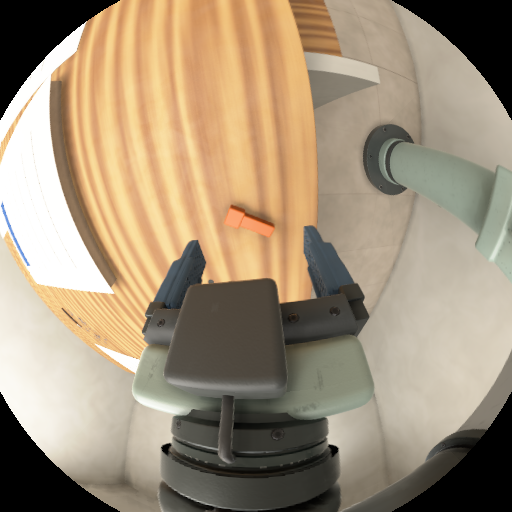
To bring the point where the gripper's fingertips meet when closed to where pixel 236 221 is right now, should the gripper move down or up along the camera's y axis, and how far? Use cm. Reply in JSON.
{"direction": "up", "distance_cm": 3.6}

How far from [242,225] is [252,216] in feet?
0.06

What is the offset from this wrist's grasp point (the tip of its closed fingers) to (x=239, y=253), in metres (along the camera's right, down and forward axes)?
(-0.023, 0.006, 0.123)

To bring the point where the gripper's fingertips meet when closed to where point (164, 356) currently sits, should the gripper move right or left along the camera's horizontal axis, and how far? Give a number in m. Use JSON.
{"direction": "left", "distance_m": 0.033}

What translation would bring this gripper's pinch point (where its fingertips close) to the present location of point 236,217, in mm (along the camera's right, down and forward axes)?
(-22, -41, 68)

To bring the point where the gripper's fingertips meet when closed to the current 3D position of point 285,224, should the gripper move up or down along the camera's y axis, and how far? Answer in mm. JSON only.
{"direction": "up", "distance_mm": 36}

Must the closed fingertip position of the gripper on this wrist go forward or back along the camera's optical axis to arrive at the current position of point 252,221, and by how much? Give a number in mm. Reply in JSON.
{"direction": "forward", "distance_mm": 74}

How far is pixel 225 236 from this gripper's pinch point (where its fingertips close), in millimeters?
114

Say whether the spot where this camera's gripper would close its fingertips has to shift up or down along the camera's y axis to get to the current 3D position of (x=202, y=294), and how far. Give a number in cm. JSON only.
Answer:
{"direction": "down", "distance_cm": 2.2}

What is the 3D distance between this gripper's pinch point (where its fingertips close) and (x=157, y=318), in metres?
0.10

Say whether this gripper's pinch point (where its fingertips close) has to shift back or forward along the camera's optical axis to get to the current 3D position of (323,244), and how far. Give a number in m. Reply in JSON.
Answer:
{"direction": "back", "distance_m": 0.039}

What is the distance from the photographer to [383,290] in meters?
1.50

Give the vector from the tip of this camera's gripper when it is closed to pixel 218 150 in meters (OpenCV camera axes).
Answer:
(-0.043, -0.121, 0.028)

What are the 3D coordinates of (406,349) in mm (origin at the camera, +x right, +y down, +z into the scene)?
(1386, 861, 1013)

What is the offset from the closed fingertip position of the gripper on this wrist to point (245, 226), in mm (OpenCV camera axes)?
(-10, -31, 79)

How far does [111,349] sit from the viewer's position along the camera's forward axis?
70.6 cm

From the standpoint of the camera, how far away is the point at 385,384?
1199 millimetres

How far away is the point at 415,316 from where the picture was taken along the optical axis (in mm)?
968

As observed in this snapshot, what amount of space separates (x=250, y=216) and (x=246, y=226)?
0.58 inches

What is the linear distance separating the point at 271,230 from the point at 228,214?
63mm
